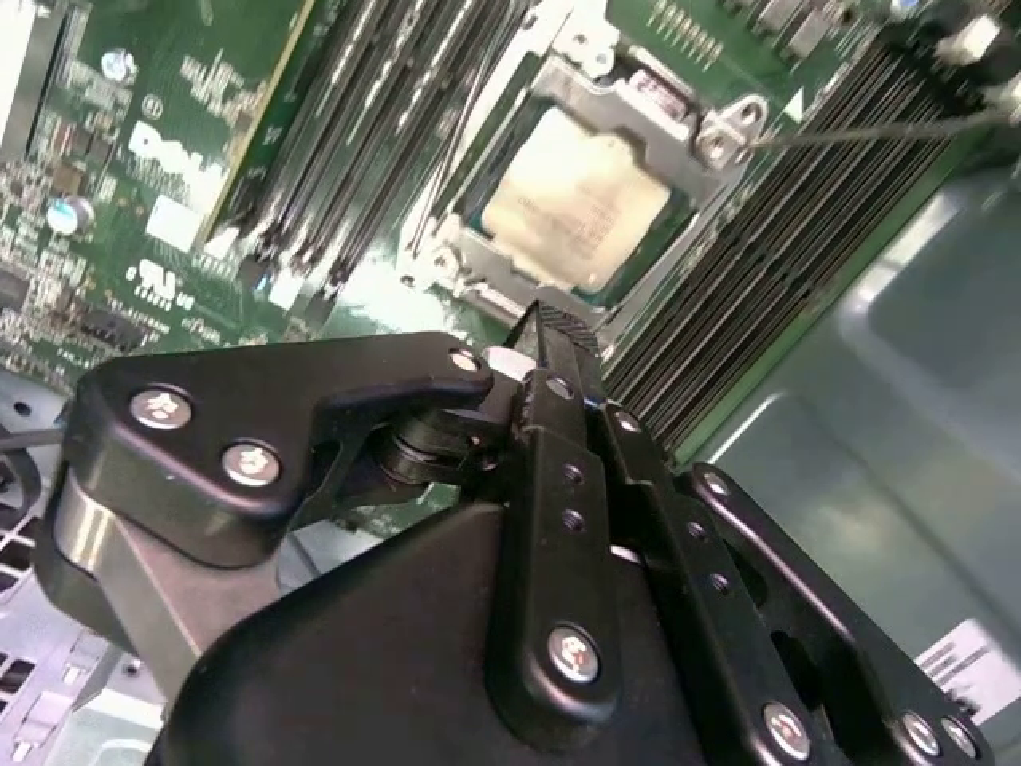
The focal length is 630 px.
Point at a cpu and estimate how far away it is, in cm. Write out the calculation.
Location: (578, 198)
Opposite edges: (528, 269), (620, 138)
Span in the image = √((620 − 528)² + (269 − 138)²) = 160 px
Real span ≈ 4.5 cm
Distance from the camera = focal length × real span / span in the image = 630 × 4.5 / 160 = 17.7 cm
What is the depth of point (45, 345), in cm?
20.4
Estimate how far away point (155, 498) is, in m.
0.067
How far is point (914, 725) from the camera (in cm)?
8.3
